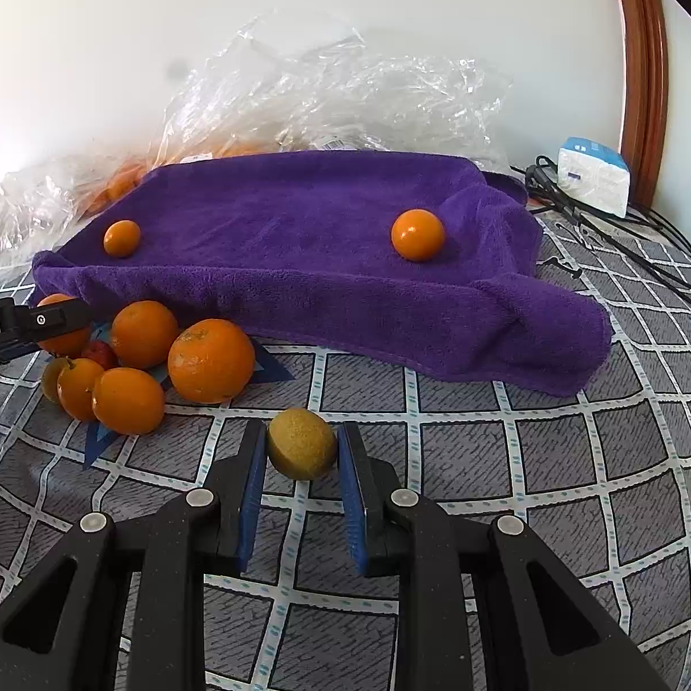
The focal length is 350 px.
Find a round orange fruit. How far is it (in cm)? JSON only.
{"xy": [210, 358], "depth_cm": 14.6}
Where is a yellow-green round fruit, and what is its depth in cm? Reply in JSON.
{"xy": [299, 438], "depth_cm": 10.8}
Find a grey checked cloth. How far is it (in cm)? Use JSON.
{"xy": [442, 438], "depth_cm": 13.0}
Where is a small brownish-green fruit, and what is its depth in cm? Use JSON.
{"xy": [49, 379], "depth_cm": 15.9}
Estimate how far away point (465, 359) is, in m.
0.143
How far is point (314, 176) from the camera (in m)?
0.309
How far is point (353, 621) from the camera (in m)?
0.088
